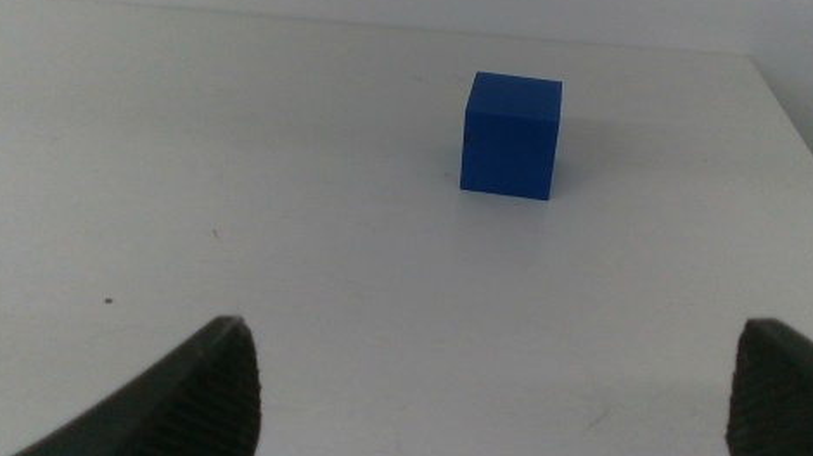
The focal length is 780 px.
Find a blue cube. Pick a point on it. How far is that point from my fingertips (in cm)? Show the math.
Where the fingertips would meet: at (502, 367), depth: about 11.9 cm
Blue cube: at (512, 133), depth: about 42.1 cm
Forward = object depth - fingertip depth = 42.1 - 11.9 = 30.2 cm
Right of the fingertips: about 2.3 cm
Down from the fingertips: about -4.5 cm
Total distance = sqrt(forward^2 + right^2 + down^2) = sqrt(30.2^2 + 2.3^2 + (-4.5)^2) = 30.6 cm
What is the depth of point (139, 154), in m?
0.45
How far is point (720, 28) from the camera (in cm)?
64.0
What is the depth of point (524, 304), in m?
0.36
